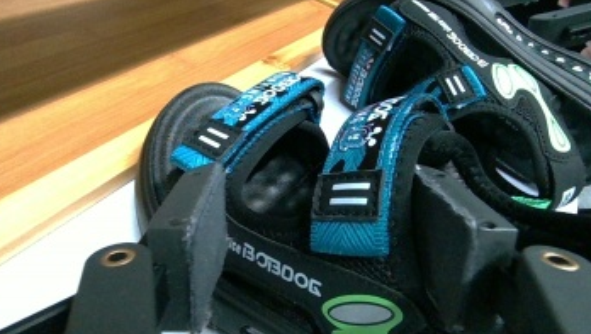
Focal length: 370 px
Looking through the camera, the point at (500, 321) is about 7cm away.
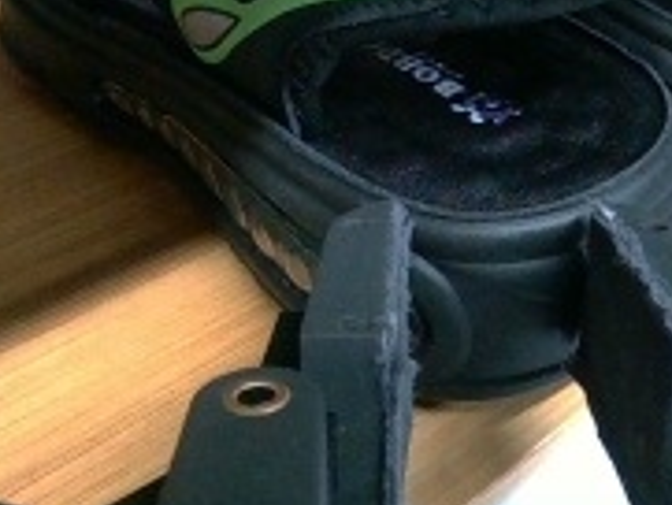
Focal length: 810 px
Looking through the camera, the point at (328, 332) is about 7cm away.
